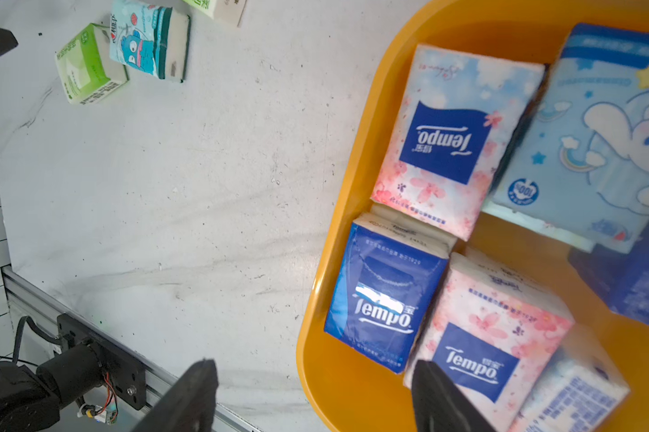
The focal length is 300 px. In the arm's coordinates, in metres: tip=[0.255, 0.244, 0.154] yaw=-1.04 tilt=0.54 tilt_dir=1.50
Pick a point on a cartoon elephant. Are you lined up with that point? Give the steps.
Cartoon elephant: at (621, 137)
Where the gripper would land: (380, 283)
Gap right in the image: about 0.088 m
Gap up in the image: about 0.071 m
Image right, in the arm's axes = (cos(yaw), sin(yaw)) = (cos(-1.04), sin(-1.04)) = (0.506, -0.862)
Image up, in the arm's axes = (-sin(yaw), cos(yaw)) = (0.862, 0.506)
Move = gap right * image right + gap up * image up = 0.088 * (0.506, -0.862) + 0.071 * (0.862, 0.506) = (0.106, -0.040) m
Target = tip + move = (0.255, 0.244) + (0.106, -0.040) = (0.361, 0.204) m
Distance to move = sqrt(0.106^2 + (-0.040)^2) = 0.113 m
Lined up (within 0.02 m)? 0.113 >= 0.02, so no
